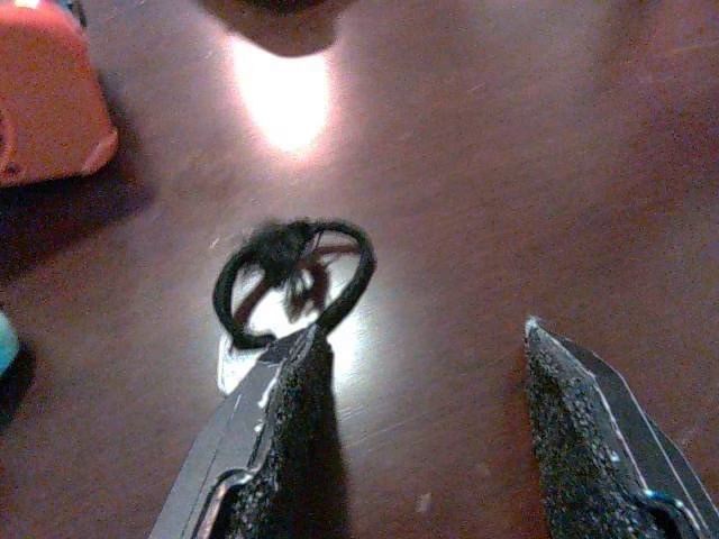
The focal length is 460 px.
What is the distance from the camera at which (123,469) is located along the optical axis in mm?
104

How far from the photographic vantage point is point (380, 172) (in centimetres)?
15.6

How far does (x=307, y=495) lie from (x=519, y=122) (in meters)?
0.14

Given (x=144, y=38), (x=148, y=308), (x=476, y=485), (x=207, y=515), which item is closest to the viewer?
(x=207, y=515)

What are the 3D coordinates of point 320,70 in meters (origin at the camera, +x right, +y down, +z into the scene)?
(-0.019, -0.087, 0.199)

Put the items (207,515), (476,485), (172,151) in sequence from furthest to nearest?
(172,151), (476,485), (207,515)

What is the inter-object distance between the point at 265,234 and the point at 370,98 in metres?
0.08

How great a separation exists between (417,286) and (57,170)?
0.12m

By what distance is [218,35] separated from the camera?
225 mm

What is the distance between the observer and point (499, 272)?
12.8 centimetres

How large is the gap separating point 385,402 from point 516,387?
31mm

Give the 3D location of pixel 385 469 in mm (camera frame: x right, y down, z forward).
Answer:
(5, 45, 101)

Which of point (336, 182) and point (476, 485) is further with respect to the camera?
point (336, 182)

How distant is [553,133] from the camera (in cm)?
16.1

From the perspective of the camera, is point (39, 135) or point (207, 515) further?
point (39, 135)

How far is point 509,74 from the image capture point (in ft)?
0.60

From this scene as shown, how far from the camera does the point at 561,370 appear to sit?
8.5cm

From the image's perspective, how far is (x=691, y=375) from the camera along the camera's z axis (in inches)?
4.18

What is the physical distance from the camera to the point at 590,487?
0.233 ft

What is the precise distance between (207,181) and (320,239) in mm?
53

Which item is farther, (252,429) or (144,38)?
(144,38)

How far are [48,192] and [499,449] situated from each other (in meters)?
0.17

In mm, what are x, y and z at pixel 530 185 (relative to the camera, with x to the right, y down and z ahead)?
(54, -27, 146)
